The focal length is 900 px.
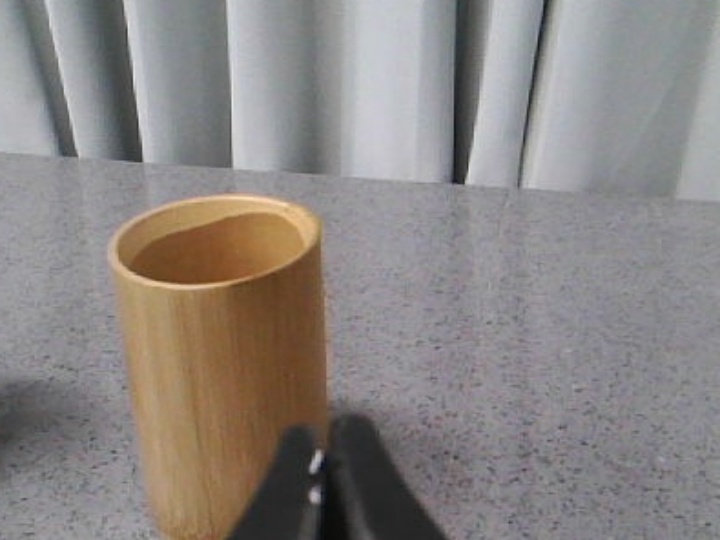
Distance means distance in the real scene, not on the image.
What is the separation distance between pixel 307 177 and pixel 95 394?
316 millimetres

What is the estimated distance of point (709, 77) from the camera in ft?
2.230

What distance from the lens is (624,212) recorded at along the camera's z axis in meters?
0.661

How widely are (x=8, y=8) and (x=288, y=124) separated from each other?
0.256m

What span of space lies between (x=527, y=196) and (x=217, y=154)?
0.922 ft

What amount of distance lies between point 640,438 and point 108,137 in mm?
543

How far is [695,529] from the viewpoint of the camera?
0.382 meters

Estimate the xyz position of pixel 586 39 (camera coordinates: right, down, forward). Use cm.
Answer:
(16.1, -16.4, 64.5)

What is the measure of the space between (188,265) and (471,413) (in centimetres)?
16.6

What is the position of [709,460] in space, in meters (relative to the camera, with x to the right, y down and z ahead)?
(0.158, 0.086, 0.420)

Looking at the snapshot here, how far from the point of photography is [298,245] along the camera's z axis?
353mm

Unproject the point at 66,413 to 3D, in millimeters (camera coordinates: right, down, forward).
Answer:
(-149, 72, 452)

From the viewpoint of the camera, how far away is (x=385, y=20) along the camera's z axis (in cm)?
67.5

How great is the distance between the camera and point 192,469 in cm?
33.8

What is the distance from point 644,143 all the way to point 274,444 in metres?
0.469

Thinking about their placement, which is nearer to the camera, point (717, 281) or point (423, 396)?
point (423, 396)

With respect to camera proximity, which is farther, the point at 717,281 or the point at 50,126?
the point at 50,126

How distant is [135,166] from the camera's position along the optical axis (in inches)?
29.89

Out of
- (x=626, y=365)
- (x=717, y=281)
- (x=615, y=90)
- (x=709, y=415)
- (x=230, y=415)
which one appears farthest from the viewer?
(x=615, y=90)

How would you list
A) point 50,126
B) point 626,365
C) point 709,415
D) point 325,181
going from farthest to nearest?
point 50,126 → point 325,181 → point 626,365 → point 709,415

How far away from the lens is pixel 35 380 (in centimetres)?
47.9

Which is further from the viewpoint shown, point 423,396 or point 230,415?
point 423,396

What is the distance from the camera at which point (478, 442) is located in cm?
43.2
